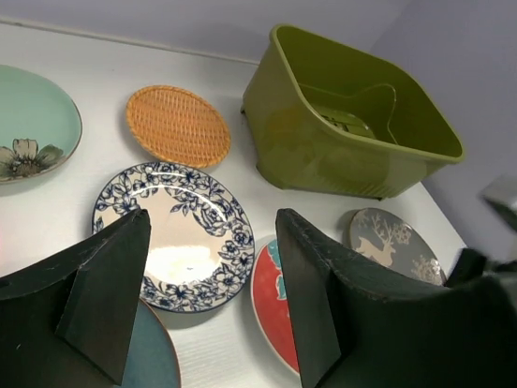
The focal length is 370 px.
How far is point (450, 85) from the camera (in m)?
0.82
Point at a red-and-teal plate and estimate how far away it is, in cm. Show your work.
Pixel: (270, 301)
Endpoints: (260, 249), (279, 357)
Size in the image = sqrt((279 - 260)^2 + (357 - 249)^2) = 110 px
True size: about 13.6 cm
Distance = focal length * true size / size in the image = 370 * 13.6 / 110 = 45.7 cm
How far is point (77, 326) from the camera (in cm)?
7.9
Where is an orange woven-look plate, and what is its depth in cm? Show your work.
Pixel: (171, 122)
Endpoints: (126, 114), (230, 137)
Size in the image = sqrt((230 - 126)^2 + (137 - 114)^2) = 107 px
True size: about 17.2 cm
Distance = focal length * true size / size in the image = 370 * 17.2 / 107 = 59.5 cm
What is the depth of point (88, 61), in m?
0.60
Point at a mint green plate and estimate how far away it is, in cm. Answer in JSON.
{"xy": [1, 123], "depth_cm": 45.6}
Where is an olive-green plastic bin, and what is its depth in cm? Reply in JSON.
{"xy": [374, 122], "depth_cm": 83.5}
